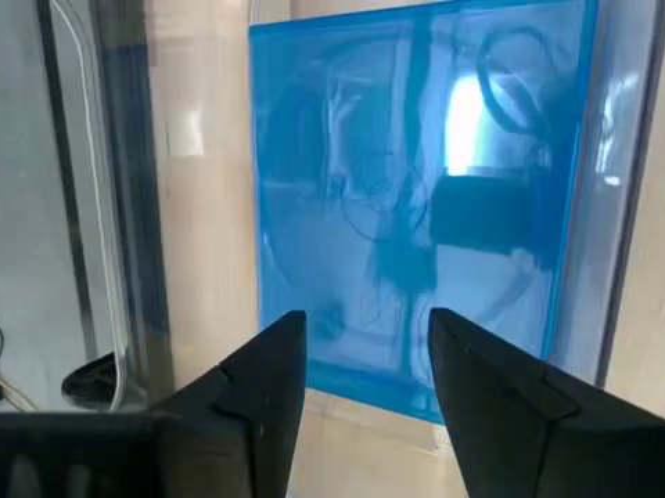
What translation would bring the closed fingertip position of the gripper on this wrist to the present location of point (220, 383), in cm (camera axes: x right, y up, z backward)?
(-2.7, 0.0, 4.2)

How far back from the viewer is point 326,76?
21.3 cm

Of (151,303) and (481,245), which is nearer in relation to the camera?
(481,245)

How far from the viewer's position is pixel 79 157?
1698mm

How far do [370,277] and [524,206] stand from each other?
0.079 metres

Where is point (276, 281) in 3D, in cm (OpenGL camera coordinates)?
(-3.2, -1.8, -25.3)

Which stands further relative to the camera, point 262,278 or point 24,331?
point 24,331

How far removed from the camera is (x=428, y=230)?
0.206 meters

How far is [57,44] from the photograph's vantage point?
1633mm

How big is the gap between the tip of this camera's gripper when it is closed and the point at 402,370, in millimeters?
127

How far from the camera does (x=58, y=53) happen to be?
1640mm

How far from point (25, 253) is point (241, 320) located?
2.159 metres

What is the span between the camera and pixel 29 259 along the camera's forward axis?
1973mm

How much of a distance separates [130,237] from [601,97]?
0.865 feet

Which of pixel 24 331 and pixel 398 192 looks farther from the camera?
pixel 24 331

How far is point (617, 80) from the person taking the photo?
6.41 inches

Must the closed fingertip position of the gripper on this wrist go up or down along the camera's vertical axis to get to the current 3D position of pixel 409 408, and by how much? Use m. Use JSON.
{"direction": "down", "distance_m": 0.062}

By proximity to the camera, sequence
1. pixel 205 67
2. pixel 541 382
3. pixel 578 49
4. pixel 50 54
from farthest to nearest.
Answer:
1. pixel 50 54
2. pixel 205 67
3. pixel 578 49
4. pixel 541 382

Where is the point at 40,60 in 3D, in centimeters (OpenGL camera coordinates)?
(-110.7, 71.8, -168.7)

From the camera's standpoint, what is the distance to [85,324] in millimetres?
1886

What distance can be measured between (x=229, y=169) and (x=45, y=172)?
1.931m

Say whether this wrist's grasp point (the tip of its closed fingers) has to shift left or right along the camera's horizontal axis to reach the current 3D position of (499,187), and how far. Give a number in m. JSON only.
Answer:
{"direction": "right", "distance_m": 0.060}

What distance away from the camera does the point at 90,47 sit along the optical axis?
0.256m

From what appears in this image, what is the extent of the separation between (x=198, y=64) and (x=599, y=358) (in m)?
0.244

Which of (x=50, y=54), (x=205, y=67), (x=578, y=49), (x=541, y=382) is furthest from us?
(x=50, y=54)

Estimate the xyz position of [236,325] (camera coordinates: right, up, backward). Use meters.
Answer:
(-0.059, -0.047, -0.275)

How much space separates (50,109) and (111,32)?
180.8cm
